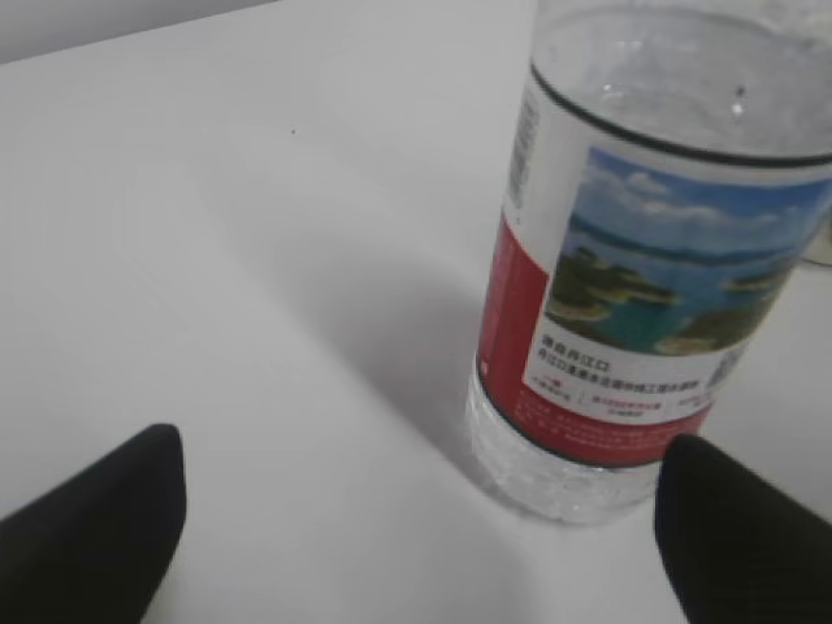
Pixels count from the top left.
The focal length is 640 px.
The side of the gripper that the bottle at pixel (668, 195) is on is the right.
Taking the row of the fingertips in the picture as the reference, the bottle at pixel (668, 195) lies above it.
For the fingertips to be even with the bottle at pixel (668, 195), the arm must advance 1 centimeter.
